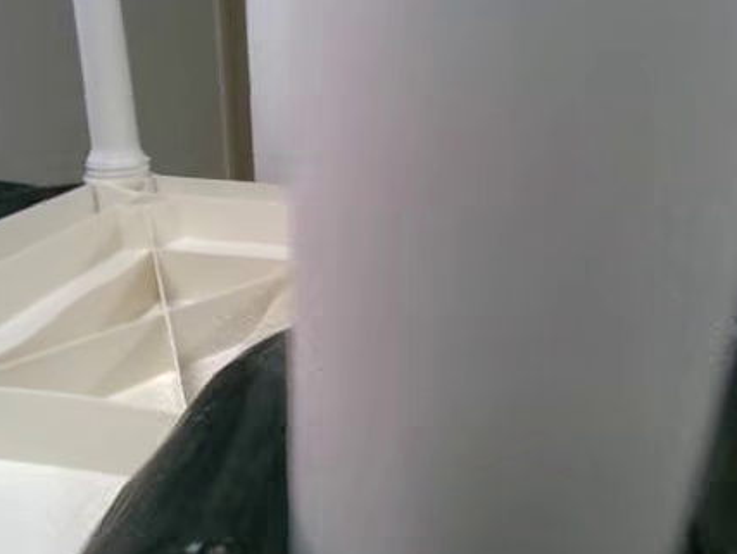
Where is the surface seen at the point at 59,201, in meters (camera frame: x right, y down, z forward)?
(-0.179, -0.044, 0.424)

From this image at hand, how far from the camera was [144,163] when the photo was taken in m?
0.494

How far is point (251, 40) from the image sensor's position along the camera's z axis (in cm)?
65.3

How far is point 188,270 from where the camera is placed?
17.12 inches

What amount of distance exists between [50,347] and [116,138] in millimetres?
175

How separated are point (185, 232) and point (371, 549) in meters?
0.481

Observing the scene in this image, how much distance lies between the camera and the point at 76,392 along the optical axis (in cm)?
32.3

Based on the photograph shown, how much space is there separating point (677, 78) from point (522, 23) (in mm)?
13

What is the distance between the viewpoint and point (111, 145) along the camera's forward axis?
469 millimetres

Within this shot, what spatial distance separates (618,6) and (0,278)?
390mm

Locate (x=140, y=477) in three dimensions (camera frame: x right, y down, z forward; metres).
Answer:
(-0.020, 0.018, 0.064)

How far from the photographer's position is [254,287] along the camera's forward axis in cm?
38.3

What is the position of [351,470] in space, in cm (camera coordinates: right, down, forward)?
(-0.1, 1.6, 6.0)

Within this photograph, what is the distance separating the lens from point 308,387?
0.063 metres

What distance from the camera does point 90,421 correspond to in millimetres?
283

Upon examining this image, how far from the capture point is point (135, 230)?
1.601 ft
